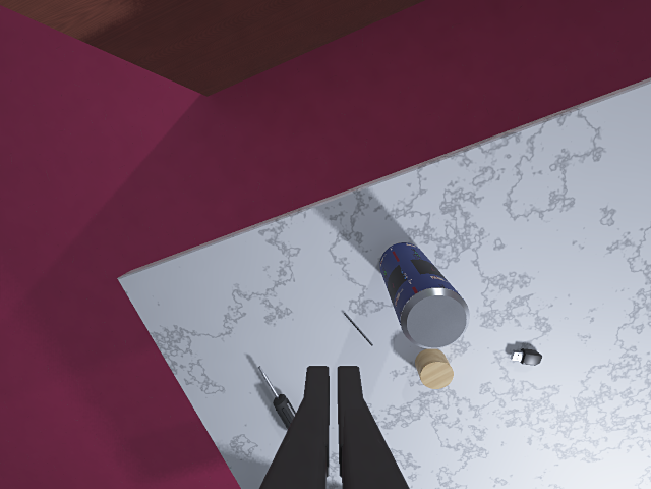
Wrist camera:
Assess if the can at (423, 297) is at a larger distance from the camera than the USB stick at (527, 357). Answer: no
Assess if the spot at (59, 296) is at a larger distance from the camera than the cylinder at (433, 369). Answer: yes
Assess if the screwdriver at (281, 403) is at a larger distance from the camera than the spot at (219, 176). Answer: no
